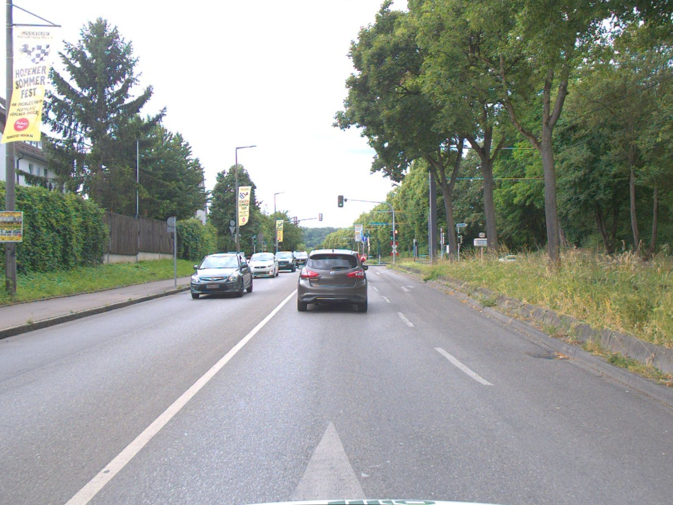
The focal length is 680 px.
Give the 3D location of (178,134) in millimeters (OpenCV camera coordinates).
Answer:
(-13359, -9547, 57562)

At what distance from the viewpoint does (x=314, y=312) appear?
16.8 metres

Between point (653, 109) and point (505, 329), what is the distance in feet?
90.5

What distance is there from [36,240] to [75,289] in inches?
109

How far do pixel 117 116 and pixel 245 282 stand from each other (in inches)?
906

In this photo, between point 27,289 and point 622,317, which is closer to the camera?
point 622,317

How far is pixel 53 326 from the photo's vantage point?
15.8 metres

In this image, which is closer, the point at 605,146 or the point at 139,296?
the point at 139,296

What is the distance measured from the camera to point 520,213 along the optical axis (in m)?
60.1

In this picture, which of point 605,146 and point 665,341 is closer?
point 665,341

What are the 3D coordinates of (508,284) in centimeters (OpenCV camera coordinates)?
(476, 84, 1875)

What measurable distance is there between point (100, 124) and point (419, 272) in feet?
69.3

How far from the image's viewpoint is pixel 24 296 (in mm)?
20197

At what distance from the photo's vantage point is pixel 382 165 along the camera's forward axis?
34923mm

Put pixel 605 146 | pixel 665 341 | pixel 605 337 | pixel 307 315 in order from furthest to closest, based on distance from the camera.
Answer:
pixel 605 146, pixel 307 315, pixel 605 337, pixel 665 341

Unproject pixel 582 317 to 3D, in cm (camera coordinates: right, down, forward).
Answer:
(425, 107, 1170)

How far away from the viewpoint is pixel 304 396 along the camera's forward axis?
23.3 ft

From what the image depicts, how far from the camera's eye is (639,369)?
817 centimetres

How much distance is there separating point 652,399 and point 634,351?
2143 millimetres

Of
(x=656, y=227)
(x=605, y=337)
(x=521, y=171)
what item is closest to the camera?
(x=605, y=337)

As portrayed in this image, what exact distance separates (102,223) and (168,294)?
8.12 m

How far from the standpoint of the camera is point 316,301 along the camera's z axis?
1621 cm

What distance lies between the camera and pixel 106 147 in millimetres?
44003
